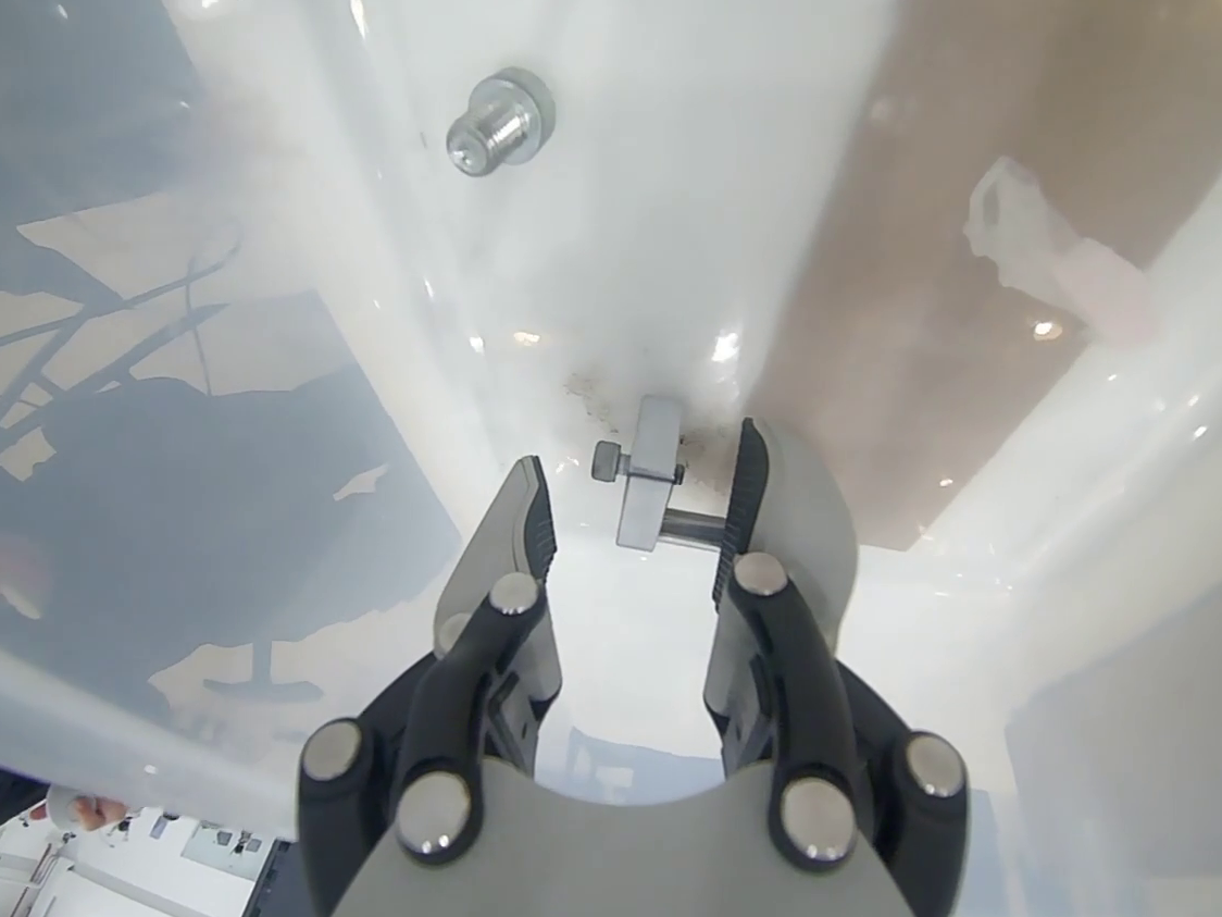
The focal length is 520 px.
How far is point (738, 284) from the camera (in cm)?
10.4
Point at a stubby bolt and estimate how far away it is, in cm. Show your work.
Pixel: (501, 126)
Edge pixels: (467, 103), (539, 150)
Size in pixels = sqrt((539 - 467)^2 + (150 - 103)^2) = 86 px
Physical size ≈ 1.3 cm
Distance from the camera = focal length * physical size / size in pixels = 520 * 1.3 / 86 = 7.9 cm
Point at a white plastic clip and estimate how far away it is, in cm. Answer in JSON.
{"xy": [1047, 258], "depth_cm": 9.1}
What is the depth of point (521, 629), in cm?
8.4
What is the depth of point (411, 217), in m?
0.100
